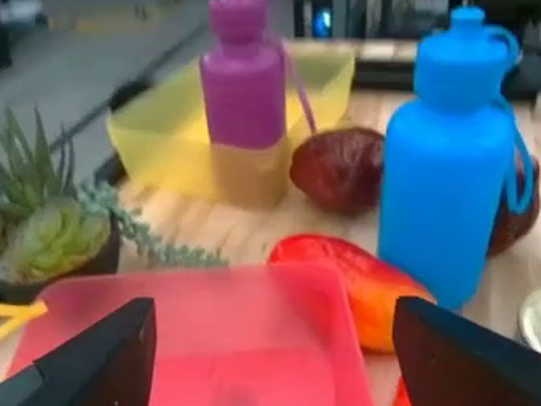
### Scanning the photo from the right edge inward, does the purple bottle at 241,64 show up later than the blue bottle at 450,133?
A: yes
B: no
A

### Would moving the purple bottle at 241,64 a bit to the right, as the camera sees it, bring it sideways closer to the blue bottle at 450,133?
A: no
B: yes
B

